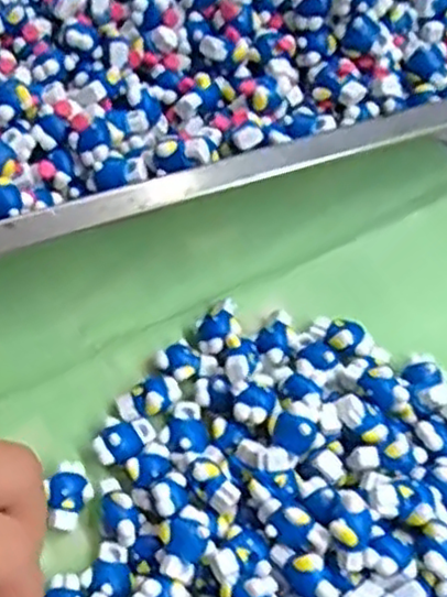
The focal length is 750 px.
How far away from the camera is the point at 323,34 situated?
306 mm

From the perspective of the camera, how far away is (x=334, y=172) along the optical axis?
0.32 meters

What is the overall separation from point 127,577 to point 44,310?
0.10 m

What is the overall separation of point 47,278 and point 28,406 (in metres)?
0.05

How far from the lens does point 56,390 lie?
0.856 feet

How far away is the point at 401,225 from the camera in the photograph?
314mm

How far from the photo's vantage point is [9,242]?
0.765ft

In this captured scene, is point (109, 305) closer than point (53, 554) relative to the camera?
No

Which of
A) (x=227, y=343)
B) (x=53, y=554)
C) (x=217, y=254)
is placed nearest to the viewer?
(x=53, y=554)

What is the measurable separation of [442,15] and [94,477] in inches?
9.35

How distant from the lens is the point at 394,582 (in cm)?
23.1

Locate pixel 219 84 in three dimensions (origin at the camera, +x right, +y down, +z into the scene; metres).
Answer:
(-0.003, -0.081, 0.295)

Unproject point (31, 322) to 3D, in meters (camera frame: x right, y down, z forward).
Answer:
(-0.071, 0.009, 0.267)

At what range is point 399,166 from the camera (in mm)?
325

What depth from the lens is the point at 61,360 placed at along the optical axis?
0.26m

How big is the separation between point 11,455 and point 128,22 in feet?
0.59

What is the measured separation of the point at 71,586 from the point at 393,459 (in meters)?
0.11

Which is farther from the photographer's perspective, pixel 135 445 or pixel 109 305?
pixel 109 305

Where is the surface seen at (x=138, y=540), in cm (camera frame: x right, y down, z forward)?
(-2.7, 7.7, 23.1)

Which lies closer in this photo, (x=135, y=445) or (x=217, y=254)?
(x=135, y=445)

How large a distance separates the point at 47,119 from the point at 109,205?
4.6 cm

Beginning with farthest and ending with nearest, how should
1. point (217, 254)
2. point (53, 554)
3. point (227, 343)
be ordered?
point (217, 254) → point (227, 343) → point (53, 554)

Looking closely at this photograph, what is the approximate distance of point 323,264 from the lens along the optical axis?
0.30 metres
